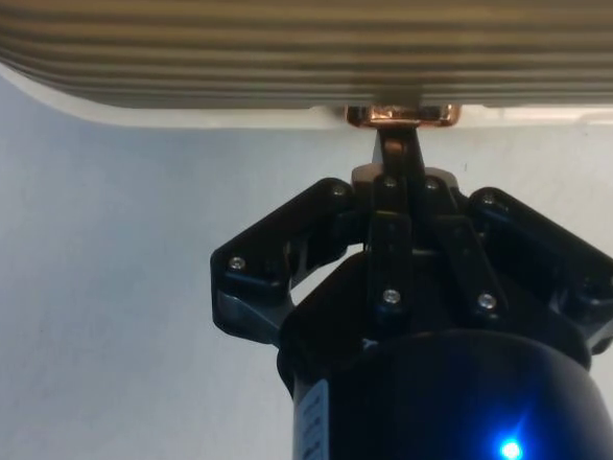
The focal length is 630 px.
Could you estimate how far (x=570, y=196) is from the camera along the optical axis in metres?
0.42

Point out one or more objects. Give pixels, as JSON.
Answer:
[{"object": "copper handle", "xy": [401, 116]}]

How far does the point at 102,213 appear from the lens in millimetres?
425

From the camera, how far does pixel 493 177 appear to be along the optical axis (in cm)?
41.6

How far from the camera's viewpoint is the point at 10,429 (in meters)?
0.49

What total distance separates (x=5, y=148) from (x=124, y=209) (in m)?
0.08

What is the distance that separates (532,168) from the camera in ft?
1.36

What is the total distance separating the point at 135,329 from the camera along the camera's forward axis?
0.46 meters

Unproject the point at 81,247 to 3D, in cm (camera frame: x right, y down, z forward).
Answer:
(-15.3, 1.2, 43.5)

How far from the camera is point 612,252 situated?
1.437ft

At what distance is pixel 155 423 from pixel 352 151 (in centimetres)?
26.6

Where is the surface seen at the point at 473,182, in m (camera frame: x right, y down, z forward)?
(0.109, -0.031, 0.416)

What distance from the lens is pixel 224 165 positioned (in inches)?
16.23

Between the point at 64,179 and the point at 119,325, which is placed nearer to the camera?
the point at 64,179

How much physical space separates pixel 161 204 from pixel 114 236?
41 mm

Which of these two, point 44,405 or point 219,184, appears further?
point 44,405

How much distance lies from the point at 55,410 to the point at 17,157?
20.2 cm
